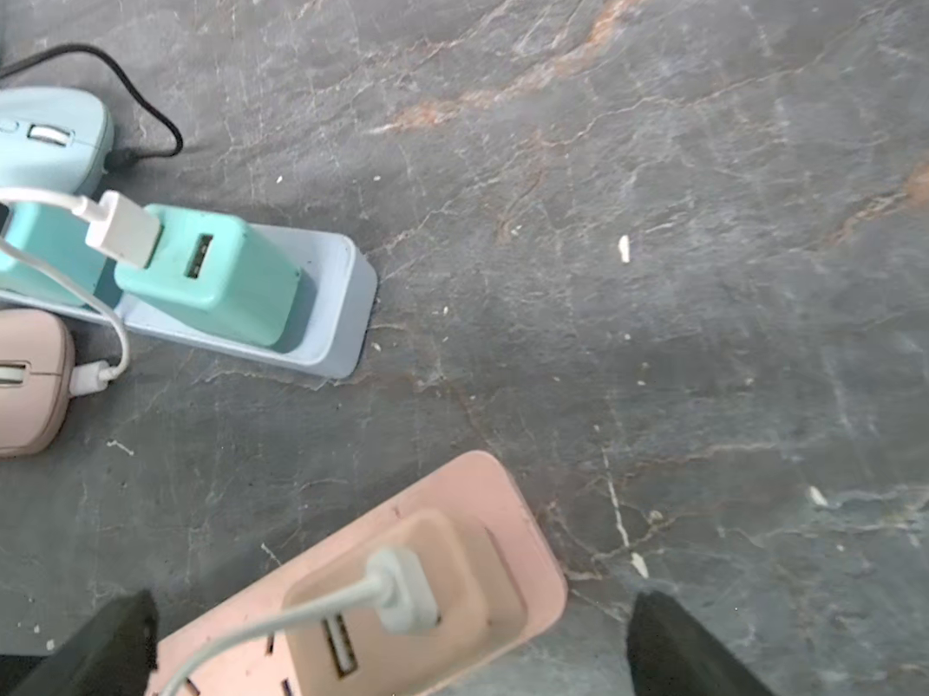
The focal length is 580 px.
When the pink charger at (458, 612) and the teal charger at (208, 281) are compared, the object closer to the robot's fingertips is the pink charger.
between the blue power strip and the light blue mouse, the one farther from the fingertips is the light blue mouse.
